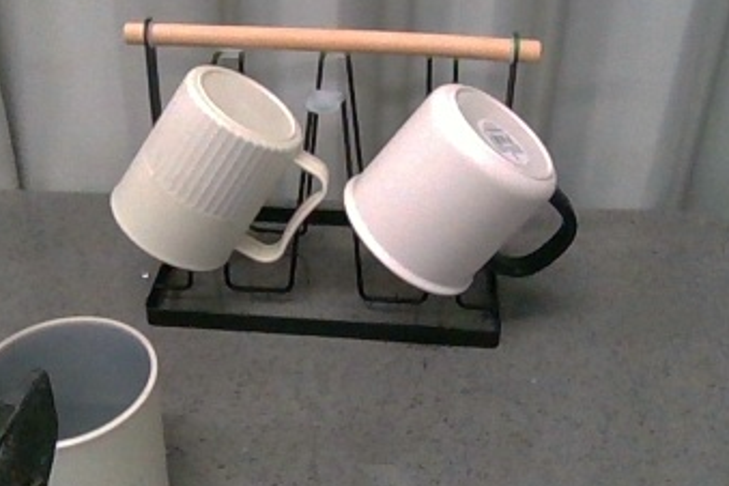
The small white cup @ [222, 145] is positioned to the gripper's left.
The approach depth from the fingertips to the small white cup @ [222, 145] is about 0.339 meters.
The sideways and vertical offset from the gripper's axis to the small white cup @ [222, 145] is 0.062 meters to the left and 0.137 meters down.
